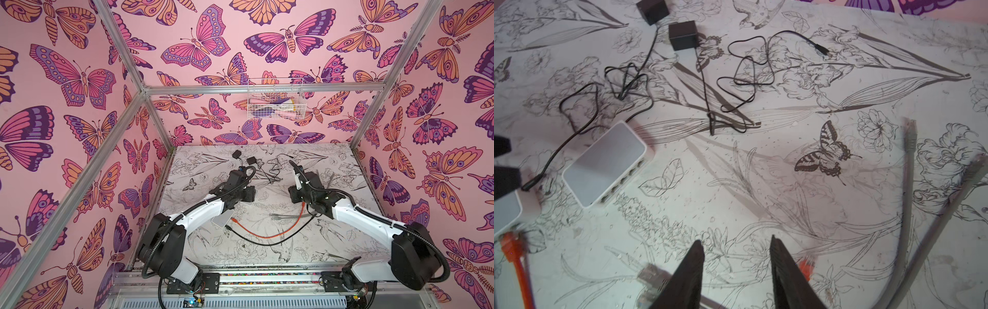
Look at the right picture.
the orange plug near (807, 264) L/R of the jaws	right
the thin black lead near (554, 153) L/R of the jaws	left
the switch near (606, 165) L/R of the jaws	left
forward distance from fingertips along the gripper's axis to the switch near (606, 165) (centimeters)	14
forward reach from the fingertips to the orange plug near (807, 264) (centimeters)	6
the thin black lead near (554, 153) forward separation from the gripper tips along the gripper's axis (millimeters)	167
